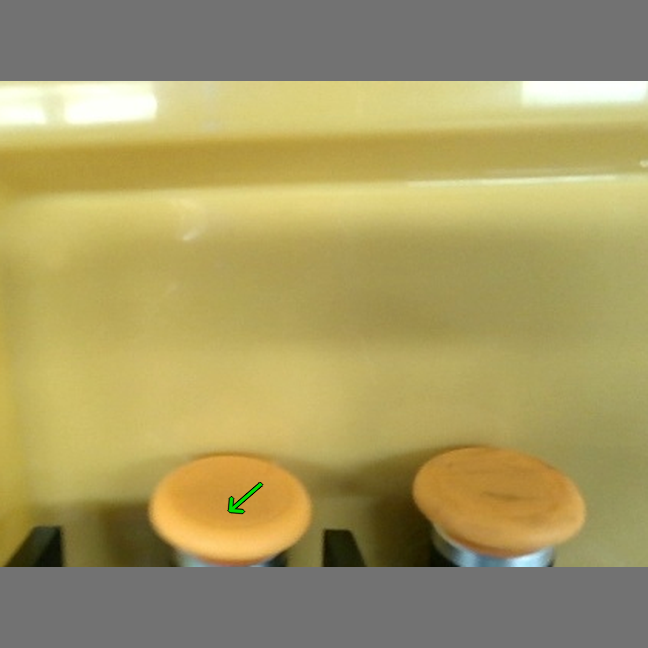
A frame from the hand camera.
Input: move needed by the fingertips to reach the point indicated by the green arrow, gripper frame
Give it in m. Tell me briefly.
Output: 0.009 meters right, 0.021 meters up and 0.017 meters back to get there.
